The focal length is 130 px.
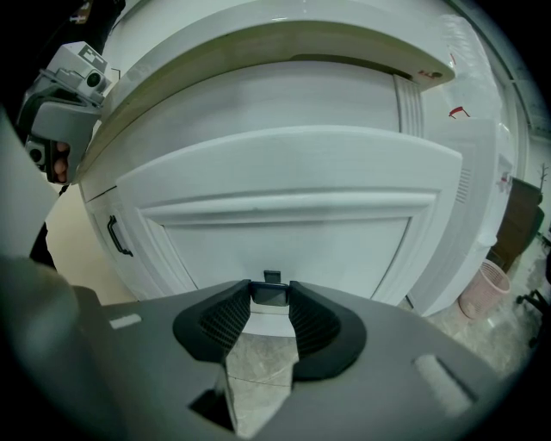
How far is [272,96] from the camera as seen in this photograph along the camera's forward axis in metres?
0.366

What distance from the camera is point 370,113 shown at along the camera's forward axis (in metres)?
0.361
